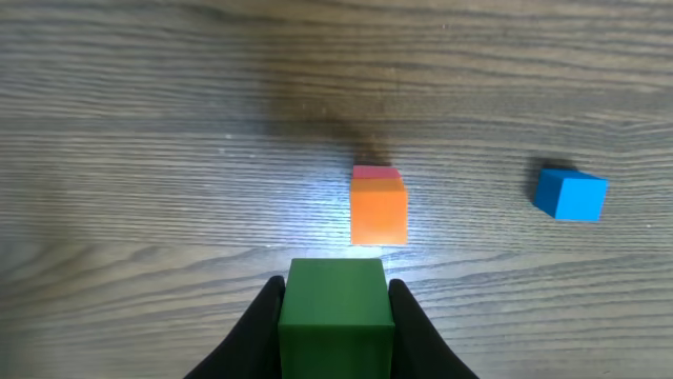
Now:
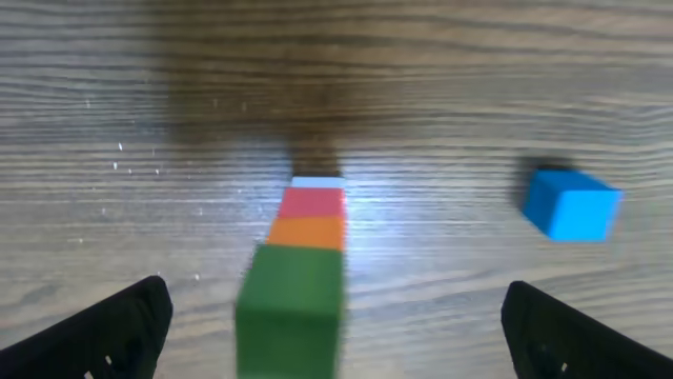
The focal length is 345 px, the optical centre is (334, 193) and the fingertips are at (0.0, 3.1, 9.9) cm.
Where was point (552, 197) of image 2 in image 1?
[556, 185]
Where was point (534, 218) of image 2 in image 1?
[543, 206]
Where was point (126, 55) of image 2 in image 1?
[246, 71]
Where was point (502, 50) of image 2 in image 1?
[513, 75]
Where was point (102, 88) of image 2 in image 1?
[224, 94]
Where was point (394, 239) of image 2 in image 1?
[429, 221]
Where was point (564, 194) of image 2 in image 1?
[564, 180]
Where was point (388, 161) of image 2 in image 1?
[426, 156]
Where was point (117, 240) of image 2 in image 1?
[211, 210]
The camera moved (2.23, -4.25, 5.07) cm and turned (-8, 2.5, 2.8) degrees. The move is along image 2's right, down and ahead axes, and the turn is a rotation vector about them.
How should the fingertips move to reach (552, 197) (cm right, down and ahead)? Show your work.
In image 1: (556, 185)
Lens distortion: small
Corrected for the turn = (556, 185) rotated by (8, -2.5, -2.8) degrees = (537, 127)
Disparity in y = 127 - 197 = -70 px
Pixels from centre = 127 - 193 = -66 px
Depth = (focal length * move down - pixels from centre * move ahead) / disparity = (345 * (-4.25) - (-66) * 5.07) / (-70) = (-1466.25 - (-334.62)) / (-70) = -1131.63 / (-70) = 16.2 cm
Right of the camera = (x - centre x) * depth / focal length = (552 - 334) * 16.2 / 345 = 10.2 cm
Down from the camera = (y - centre y) * depth / focal length = (197 - 193) * 16.2 / 345 = 0.2 cm
Offset = (right, down, depth) - fingertips = (10.2, 0.2, 16.2) - (0.0, 3.1, 9.9) = (10.2, -2.9, 6.3) cm
Between the fingers? no
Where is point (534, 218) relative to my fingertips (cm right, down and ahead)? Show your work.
In image 1: (543, 206)
Lens distortion: small
Corrected for the turn = (543, 206) rotated by (8, -2.5, -2.8) degrees = (523, 148)
Disparity in y = 148 - 218 = -70 px
Pixels from centre = 148 - 193 = -45 px
Depth = (focal length * move down - pixels from centre * move ahead) / disparity = (345 * (-4.25) - (-45) * 5.07) / (-70) = (-1466.25 - (-228.15)) / (-70) = -1238.1 / (-70) = 17.7 cm
Right of the camera = (x - centre x) * depth / focal length = (534 - 334) * 17.7 / 345 = 10.3 cm
Down from the camera = (y - centre y) * depth / focal length = (218 - 193) * 17.7 / 345 = 1.3 cm
Offset = (right, down, depth) - fingertips = (10.3, 1.3, 17.7) - (0.0, 3.1, 9.9) = (10.3, -1.8, 7.8) cm
Between the fingers? no
